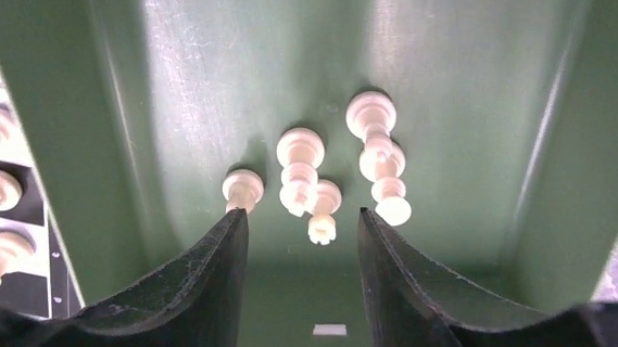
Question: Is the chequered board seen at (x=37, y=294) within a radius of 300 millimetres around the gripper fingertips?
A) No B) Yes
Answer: B

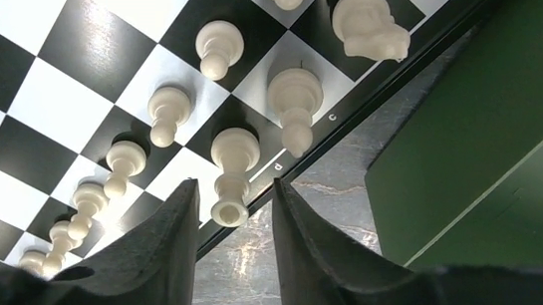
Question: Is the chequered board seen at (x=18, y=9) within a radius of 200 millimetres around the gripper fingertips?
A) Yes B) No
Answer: A

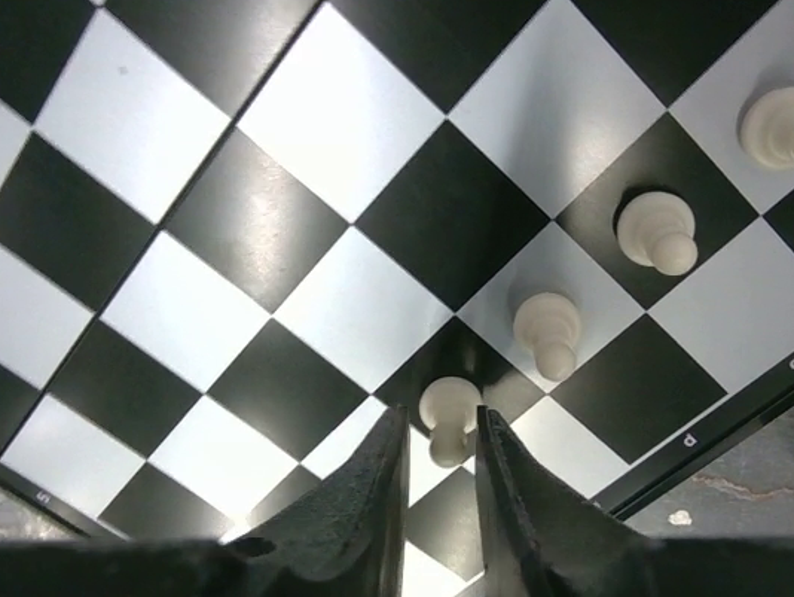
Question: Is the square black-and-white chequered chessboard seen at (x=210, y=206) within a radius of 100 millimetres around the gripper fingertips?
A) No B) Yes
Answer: B

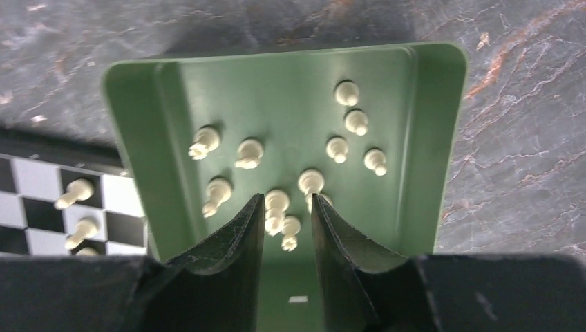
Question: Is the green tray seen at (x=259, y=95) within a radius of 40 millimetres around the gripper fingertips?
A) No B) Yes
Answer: A

